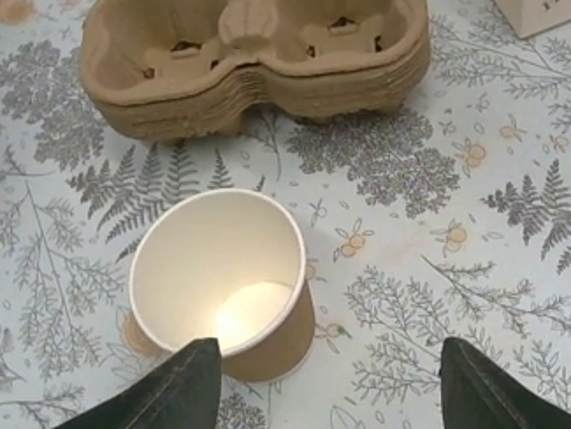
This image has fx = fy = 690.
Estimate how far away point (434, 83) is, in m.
0.465
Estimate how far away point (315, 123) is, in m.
0.468
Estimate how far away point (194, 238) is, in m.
0.364
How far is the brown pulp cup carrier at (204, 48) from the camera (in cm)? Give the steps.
Real span ≈ 21.1 cm
Edges: (81, 65), (428, 18)
Apparent span = sqrt((428 - 81)^2 + (65 - 18)^2) = 350 px
Distance from the camera = focal length * real span / apparent span = 690 * 21.1 / 350 = 41.6 cm
